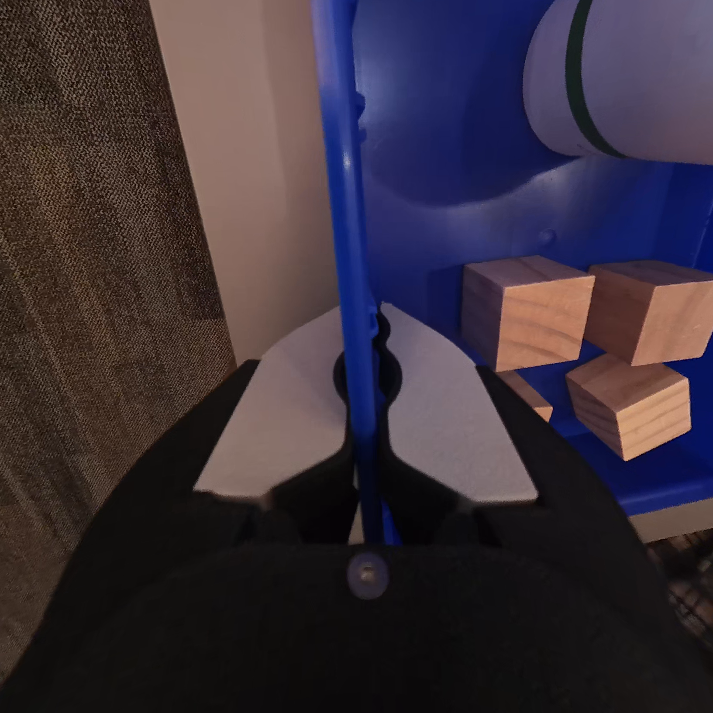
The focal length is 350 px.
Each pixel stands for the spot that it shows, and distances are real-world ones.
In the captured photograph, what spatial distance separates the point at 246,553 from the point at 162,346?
3.329ft

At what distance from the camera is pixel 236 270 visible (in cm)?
15.6

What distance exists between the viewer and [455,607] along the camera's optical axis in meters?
0.048

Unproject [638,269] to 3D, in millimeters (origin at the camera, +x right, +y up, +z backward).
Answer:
(136, 43, -159)

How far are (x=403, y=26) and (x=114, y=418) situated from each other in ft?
3.835

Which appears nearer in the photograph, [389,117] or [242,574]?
[242,574]

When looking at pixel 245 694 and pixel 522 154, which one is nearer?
pixel 245 694

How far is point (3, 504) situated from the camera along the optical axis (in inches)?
43.89

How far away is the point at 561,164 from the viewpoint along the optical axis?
148mm

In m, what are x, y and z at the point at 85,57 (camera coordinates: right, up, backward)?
(-0.517, 0.576, -0.657)

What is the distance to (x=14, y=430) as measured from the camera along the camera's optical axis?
100.7 centimetres

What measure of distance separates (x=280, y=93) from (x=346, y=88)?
0.094m

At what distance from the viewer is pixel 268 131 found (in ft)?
0.436

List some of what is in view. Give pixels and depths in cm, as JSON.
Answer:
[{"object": "light wooden cubes", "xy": [526, 313], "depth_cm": 13.7}, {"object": "blue plastic bin", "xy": [338, 149], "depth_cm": 5.9}]

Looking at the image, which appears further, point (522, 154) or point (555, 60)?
point (522, 154)

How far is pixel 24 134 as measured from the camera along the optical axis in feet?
2.308

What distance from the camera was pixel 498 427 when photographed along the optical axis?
0.077 metres

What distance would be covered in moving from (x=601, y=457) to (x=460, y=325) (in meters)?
0.128
